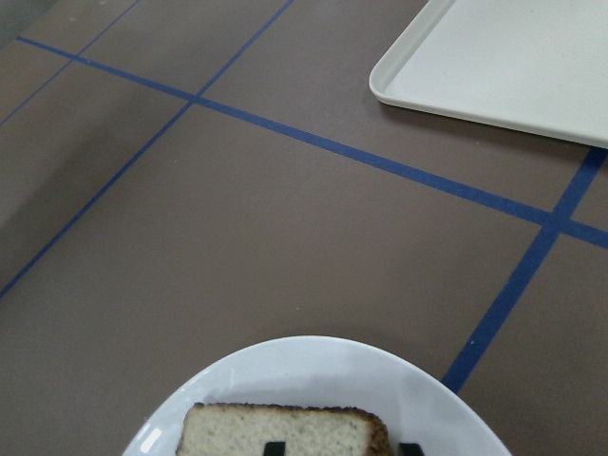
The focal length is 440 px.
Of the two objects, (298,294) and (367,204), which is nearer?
(298,294)

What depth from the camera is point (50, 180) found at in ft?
1.738

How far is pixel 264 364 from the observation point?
0.239 metres

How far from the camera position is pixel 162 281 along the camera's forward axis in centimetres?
35.2

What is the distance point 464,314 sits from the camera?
24.4 centimetres

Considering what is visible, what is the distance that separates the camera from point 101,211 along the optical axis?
445 millimetres

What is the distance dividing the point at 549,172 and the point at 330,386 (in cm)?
18.7

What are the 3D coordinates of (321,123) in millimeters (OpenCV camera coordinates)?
(15, -90, 387)

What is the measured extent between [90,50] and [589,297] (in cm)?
79.5

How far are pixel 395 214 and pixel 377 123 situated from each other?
9.5cm

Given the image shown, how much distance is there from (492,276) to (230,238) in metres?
0.195

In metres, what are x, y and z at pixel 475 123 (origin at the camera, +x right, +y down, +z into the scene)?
(0.124, -0.074, 0.318)

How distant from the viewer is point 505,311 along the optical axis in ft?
0.775

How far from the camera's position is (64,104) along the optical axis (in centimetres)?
65.1

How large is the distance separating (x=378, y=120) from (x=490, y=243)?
147 mm

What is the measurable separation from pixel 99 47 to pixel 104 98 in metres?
0.193

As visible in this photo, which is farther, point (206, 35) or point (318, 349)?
point (206, 35)

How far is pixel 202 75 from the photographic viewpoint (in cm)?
52.6

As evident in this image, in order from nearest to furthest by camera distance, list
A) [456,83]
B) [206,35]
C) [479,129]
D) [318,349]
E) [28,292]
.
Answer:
[318,349] → [479,129] → [456,83] → [28,292] → [206,35]

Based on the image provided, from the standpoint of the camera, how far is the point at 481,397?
0.713ft

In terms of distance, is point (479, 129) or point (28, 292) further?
point (28, 292)

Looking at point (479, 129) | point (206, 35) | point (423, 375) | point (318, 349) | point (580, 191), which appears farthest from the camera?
point (206, 35)

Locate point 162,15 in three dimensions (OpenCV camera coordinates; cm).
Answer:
(-22.5, -33.6, 69.7)
